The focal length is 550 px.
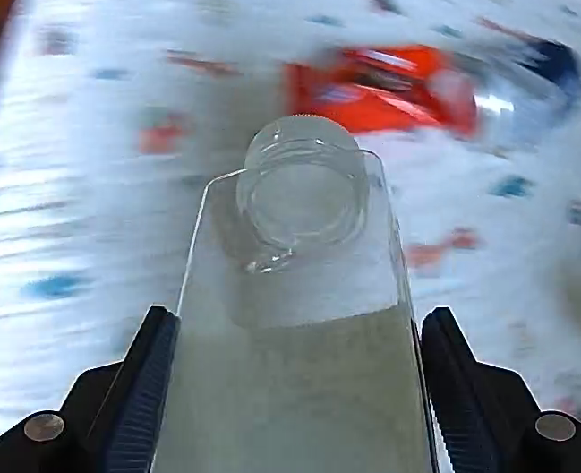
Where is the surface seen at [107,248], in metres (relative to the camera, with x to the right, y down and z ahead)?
(-0.099, 0.008, 0.290)

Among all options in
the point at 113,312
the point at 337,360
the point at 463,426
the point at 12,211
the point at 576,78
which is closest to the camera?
the point at 463,426

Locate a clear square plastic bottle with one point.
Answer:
(296, 460)

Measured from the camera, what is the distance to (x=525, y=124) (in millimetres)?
322

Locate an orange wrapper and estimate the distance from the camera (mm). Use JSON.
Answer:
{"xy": [376, 88], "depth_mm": 324}

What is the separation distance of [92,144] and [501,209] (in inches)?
10.31

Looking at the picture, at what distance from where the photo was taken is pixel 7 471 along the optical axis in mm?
68

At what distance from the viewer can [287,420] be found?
0.11 meters

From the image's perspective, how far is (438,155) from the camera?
0.35m

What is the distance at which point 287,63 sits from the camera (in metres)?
0.39

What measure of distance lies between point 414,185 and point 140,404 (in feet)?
0.88

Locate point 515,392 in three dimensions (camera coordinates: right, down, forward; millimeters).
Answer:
(39, 28, 89)

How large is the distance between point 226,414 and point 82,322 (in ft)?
0.59

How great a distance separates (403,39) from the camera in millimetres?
427

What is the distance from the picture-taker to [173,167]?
327 mm

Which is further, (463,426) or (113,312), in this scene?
(113,312)

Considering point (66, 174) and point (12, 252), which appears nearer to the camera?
point (12, 252)

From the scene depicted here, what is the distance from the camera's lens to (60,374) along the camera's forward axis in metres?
0.25

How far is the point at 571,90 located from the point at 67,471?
37.0 cm
